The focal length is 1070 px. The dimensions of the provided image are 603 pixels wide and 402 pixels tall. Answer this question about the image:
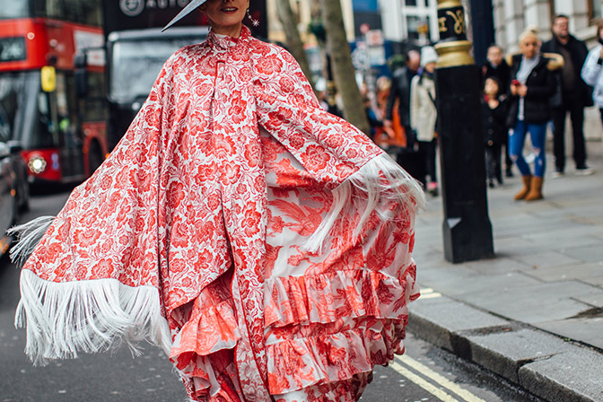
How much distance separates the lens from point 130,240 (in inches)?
151

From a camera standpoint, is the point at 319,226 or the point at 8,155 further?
the point at 8,155

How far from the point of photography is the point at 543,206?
11.3 meters

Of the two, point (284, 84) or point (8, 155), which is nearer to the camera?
point (284, 84)

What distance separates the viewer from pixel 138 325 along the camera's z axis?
3765 millimetres

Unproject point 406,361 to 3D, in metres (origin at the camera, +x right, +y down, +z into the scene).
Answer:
(0.57, 0.87, 5.80)

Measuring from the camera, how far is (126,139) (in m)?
3.94

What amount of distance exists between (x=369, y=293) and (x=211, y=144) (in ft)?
2.54

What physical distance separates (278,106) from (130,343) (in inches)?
40.7

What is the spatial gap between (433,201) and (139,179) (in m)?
9.52

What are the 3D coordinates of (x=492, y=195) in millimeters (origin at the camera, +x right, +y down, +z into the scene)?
(2369, -72, 13360)

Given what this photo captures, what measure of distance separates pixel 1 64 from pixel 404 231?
16.6 meters

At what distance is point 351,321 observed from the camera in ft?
12.3

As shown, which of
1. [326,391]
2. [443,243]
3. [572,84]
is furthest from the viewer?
[572,84]

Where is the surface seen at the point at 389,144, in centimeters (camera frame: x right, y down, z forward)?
(115, -73, 1398)

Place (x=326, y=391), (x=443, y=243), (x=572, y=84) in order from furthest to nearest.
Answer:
(x=572, y=84)
(x=443, y=243)
(x=326, y=391)

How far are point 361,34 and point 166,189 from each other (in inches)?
2158

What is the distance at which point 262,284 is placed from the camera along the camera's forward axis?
3.69 m

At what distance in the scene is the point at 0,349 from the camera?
266 inches

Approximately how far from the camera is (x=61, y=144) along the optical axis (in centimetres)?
2013

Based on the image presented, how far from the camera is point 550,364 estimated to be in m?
4.89

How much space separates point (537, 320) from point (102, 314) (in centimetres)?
292
